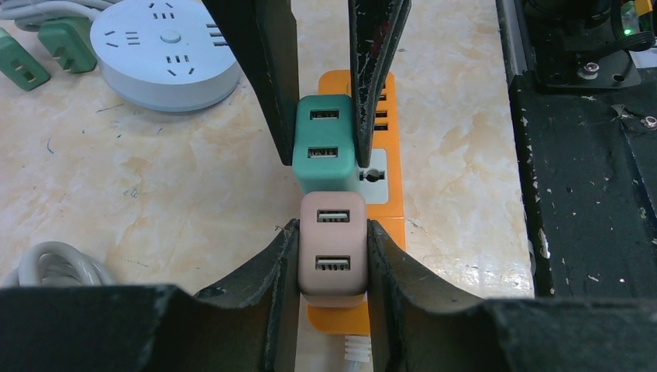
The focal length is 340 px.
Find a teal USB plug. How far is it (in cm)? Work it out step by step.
Location: (325, 168)
Edge pixels: (294, 145), (353, 142)
Apparent span = √((353 - 294)² + (145 - 142)²) = 59 px
Physical span ≈ 2.4 cm
Depth = focal length · physical span / apparent span = 340 · 2.4 / 59 = 13.8 cm
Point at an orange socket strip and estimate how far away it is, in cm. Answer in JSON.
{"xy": [331, 321], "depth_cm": 15.1}
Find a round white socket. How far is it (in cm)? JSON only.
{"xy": [170, 67], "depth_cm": 24.5}
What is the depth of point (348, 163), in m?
0.133
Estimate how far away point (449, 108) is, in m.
0.256
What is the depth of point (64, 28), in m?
0.287
